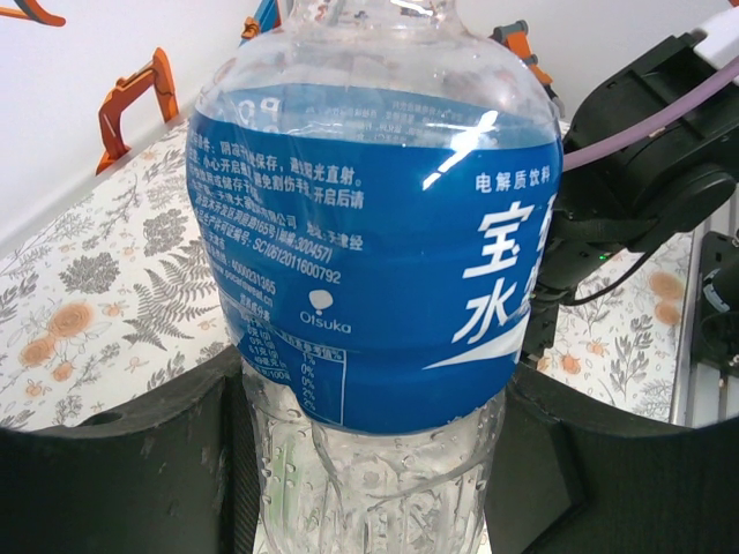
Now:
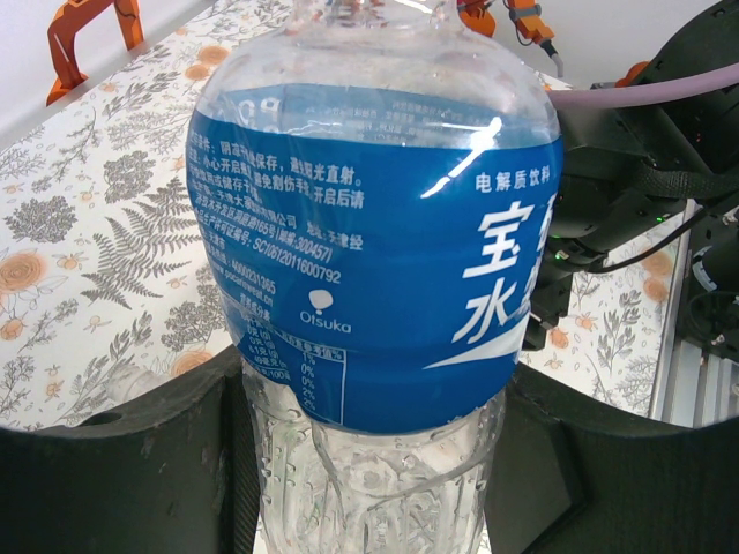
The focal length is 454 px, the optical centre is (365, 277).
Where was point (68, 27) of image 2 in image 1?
[115, 107]
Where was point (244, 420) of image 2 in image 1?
on the gripper
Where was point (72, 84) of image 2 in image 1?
[117, 155]
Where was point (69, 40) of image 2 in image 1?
[116, 119]
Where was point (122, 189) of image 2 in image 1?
[159, 243]
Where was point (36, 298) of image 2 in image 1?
[84, 343]
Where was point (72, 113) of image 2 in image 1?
[117, 180]
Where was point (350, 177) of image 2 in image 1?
moved
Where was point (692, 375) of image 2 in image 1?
[711, 398]
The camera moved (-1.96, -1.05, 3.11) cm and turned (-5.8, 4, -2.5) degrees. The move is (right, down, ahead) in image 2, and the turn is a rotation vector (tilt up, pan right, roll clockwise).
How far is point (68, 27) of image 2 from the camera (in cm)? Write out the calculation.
Match in image 1: (115, 107)
Lens distortion: small
With the camera's turn undone = (115, 107) rotated by (5.8, -4, 2.5) degrees = (68, 31)
Parallax in y = 31 - 27 = 4 px, too small to triangulate
Depth ~ 52.4 cm
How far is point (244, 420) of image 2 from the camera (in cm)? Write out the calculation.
Match in image 1: it moves with the camera, so can't triangulate
Depth ~ 10.9 cm
